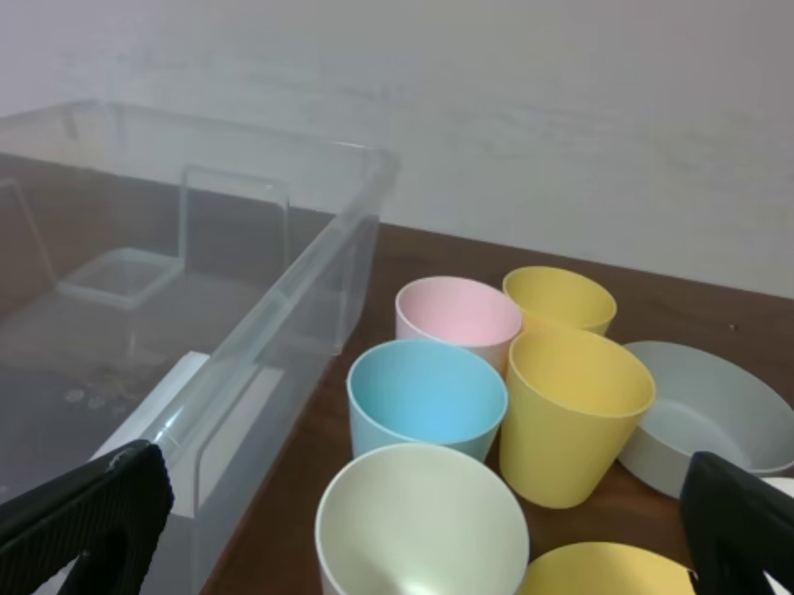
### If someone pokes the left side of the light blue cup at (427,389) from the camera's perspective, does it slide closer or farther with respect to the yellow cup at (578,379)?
Closer.

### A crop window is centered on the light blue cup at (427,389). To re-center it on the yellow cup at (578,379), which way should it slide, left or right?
Right.

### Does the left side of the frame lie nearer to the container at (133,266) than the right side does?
Yes.

